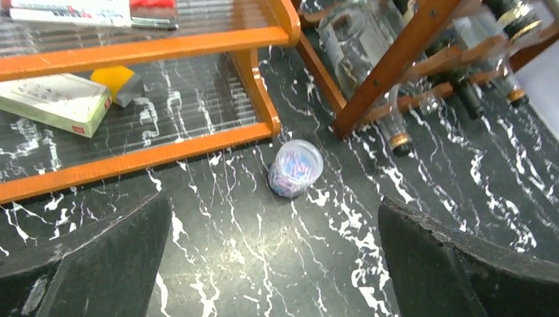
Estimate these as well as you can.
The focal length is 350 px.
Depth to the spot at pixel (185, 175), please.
440mm
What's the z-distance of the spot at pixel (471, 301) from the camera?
77mm
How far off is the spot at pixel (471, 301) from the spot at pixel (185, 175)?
397mm
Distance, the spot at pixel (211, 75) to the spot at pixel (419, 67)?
288mm
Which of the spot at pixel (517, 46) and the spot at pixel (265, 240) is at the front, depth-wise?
the spot at pixel (265, 240)
